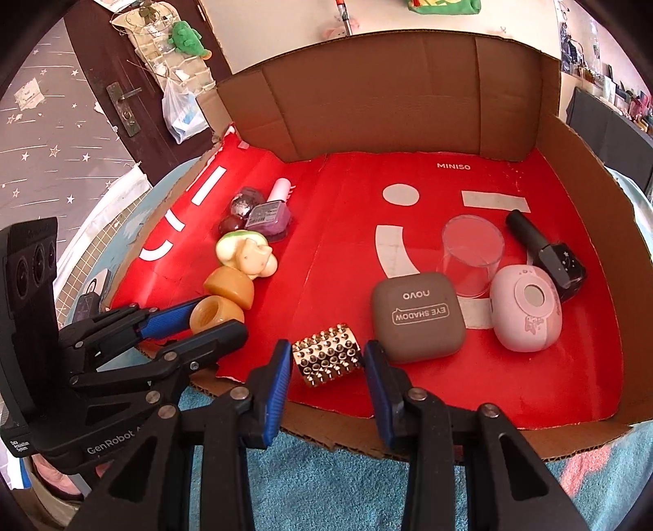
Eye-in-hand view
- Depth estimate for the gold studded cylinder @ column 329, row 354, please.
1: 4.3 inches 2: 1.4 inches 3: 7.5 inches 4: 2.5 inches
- 1: 4.3 inches
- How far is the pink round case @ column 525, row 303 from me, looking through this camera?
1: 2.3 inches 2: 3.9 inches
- 2: 3.9 inches
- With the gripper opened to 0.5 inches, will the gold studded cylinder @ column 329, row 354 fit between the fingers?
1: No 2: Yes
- 1: No
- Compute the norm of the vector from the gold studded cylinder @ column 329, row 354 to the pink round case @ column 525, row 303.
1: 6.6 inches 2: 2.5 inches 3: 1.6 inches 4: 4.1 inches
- 4: 4.1 inches
